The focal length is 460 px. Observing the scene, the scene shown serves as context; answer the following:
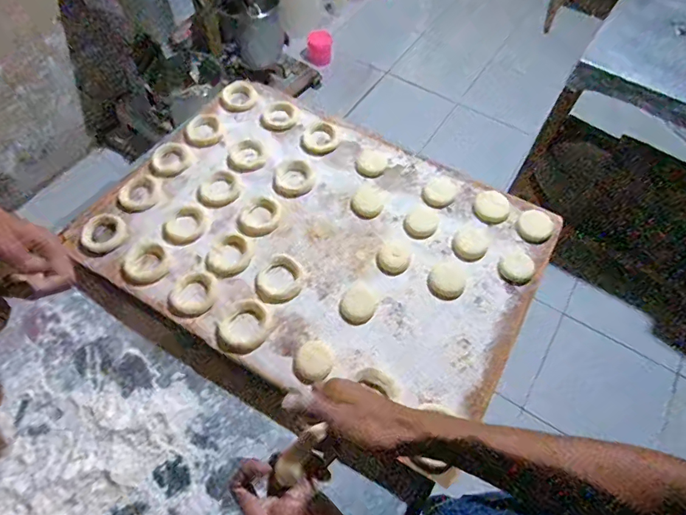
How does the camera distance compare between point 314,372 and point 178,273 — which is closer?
point 314,372

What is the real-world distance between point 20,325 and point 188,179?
30.4 cm

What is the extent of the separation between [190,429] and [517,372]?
411 mm

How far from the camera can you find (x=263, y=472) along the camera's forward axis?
412mm

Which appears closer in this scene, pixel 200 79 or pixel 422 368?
pixel 422 368

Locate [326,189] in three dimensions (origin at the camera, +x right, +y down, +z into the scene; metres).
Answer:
(-0.025, -0.105, 0.710)

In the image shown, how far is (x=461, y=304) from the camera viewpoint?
613 mm

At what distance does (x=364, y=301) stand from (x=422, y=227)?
14.8cm

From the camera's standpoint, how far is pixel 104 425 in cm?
55.3

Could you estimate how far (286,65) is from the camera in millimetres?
2305

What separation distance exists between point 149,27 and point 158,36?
1.69 inches

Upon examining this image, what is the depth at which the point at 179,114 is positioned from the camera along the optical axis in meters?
1.835

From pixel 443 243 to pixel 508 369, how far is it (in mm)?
189

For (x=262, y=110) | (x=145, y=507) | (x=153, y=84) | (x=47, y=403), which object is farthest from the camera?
(x=153, y=84)

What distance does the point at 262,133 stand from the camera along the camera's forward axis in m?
0.766

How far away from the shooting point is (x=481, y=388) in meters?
0.560

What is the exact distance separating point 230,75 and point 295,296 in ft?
5.676

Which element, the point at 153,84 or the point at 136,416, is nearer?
the point at 136,416

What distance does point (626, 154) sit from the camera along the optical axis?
0.553 m

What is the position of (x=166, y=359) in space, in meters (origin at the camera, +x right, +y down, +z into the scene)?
(-0.234, 0.135, 0.609)

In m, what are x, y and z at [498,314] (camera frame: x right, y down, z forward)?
(0.207, 0.075, 0.610)

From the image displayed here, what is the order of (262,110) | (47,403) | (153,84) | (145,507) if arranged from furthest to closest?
(153,84)
(262,110)
(47,403)
(145,507)

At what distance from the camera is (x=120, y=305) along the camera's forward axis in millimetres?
637
